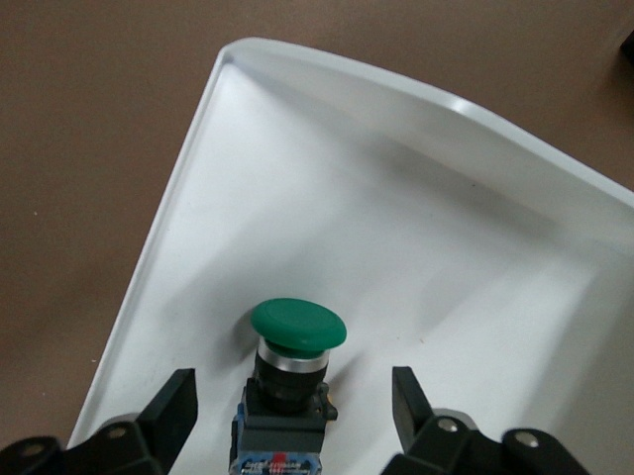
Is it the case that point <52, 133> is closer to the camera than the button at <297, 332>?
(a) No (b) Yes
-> (a) No
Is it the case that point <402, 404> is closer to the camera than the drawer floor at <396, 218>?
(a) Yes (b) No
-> (a) Yes
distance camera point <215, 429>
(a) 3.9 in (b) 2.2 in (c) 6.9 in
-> (c) 6.9 in
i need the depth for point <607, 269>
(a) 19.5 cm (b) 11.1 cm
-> (a) 19.5 cm
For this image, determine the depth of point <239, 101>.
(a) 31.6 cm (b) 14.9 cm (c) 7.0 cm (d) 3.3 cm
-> (b) 14.9 cm
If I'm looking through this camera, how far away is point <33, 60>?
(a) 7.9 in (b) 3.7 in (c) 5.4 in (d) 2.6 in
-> (a) 7.9 in
